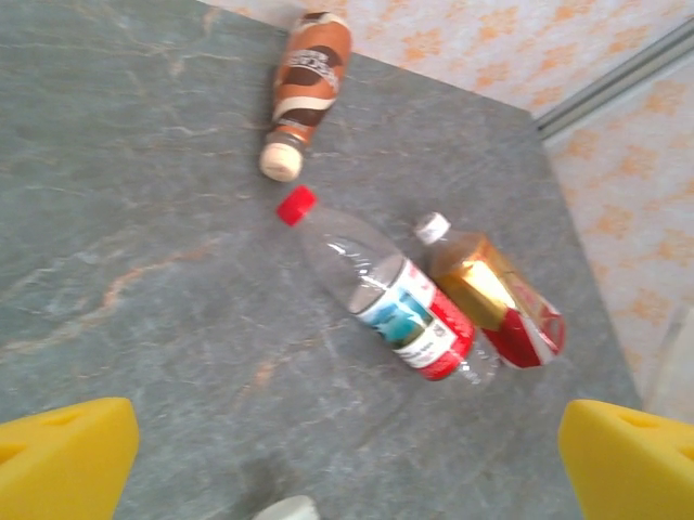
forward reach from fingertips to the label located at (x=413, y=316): 21.0cm
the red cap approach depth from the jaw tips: 24.0cm
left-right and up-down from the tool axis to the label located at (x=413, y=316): right 5.1cm, down 11.1cm
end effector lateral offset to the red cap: left 3.5cm
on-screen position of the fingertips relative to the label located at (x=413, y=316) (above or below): below
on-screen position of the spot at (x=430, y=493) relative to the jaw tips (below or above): below
